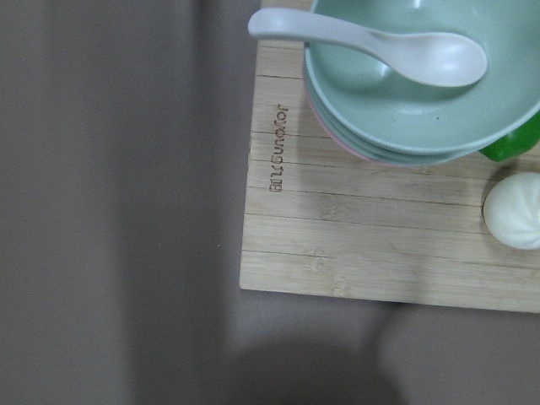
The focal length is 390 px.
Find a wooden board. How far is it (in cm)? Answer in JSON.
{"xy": [348, 227], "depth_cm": 32.4}
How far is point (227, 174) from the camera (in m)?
0.34
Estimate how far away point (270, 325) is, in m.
0.34
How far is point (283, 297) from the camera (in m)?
0.34
